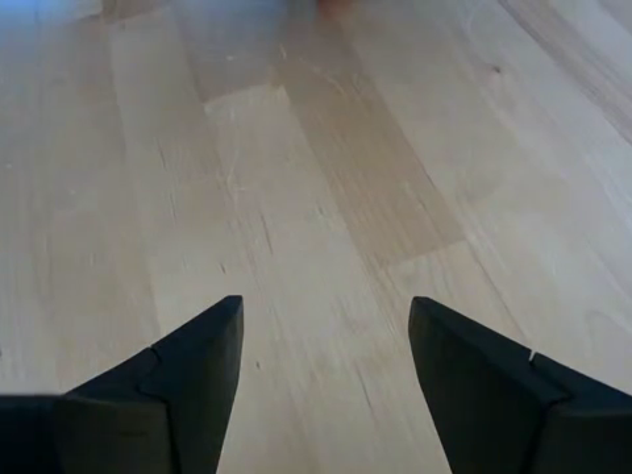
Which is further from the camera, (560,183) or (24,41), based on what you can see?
(24,41)

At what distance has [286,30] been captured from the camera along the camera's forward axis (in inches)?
10.58

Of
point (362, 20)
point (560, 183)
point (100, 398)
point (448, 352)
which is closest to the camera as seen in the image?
point (100, 398)

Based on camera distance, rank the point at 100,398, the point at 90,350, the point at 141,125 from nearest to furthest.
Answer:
the point at 100,398
the point at 90,350
the point at 141,125

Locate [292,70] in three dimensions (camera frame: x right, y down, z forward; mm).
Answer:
(-14, -99, 253)

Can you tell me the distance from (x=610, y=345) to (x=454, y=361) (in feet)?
0.42

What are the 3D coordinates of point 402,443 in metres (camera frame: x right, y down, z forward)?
(0.032, 0.077, 0.161)

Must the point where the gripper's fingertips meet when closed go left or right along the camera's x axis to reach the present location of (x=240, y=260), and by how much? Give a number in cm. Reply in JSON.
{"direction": "left", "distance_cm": 3.9}

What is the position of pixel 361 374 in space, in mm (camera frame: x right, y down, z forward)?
(18, 56, 172)

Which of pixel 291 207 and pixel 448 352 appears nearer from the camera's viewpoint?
pixel 448 352

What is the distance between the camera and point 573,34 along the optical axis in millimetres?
252

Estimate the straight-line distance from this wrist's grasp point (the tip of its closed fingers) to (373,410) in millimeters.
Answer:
76

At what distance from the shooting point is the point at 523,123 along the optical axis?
0.739 feet

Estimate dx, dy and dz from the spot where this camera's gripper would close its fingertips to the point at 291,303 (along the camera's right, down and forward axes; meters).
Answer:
(-0.014, 0.009, 0.078)

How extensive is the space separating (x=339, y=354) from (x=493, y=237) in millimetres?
88

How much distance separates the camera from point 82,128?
0.24 m

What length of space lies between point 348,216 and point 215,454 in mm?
140

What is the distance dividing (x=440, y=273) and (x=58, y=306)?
177 mm

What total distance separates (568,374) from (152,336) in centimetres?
16.2

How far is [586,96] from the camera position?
23.1cm

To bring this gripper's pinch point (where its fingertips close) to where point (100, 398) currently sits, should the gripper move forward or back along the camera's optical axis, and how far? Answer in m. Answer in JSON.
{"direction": "back", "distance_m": 0.054}

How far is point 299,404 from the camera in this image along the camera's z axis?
169 millimetres

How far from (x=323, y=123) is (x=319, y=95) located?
21 millimetres

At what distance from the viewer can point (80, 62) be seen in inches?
10.61

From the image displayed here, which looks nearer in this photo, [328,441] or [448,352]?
[448,352]

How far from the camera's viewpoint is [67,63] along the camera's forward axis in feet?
0.89

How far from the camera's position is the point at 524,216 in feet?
0.66
